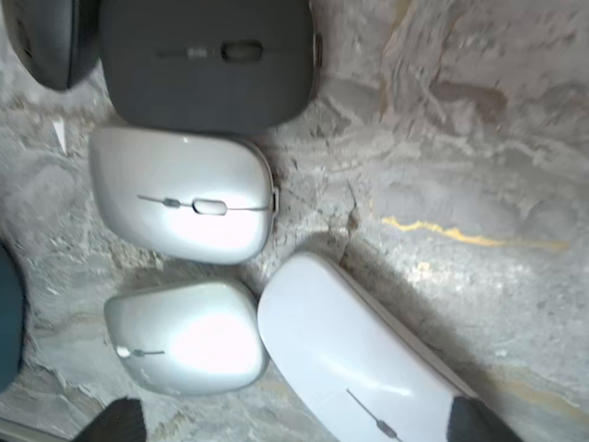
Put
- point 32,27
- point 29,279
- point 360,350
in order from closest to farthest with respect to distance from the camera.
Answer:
point 360,350 → point 32,27 → point 29,279

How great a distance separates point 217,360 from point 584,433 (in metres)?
0.16

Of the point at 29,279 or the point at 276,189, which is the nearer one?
the point at 276,189

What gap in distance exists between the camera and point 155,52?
16.9 centimetres

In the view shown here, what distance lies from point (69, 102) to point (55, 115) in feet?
0.06

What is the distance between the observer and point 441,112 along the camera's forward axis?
143mm

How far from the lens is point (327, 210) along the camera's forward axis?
6.99 inches

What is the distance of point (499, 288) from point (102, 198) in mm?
193

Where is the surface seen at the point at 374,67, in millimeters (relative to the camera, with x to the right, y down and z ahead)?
(30, -55, 148)

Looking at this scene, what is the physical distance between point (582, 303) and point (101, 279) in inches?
10.12

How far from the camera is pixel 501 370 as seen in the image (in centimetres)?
16.3

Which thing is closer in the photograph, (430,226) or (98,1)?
(430,226)

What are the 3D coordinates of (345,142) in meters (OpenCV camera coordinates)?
(0.021, -0.031, 0.163)

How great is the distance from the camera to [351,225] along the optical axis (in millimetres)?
174

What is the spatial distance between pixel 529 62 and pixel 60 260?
0.29 m

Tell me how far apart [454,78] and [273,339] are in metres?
0.13

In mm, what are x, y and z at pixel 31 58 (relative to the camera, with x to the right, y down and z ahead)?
(-136, -79, 204)

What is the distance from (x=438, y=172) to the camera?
0.15 meters

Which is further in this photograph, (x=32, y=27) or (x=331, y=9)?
(x=32, y=27)

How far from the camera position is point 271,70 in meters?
0.15

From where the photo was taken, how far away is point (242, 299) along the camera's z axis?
203 mm

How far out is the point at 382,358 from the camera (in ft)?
0.52

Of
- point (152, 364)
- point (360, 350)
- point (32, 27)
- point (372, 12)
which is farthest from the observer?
point (152, 364)
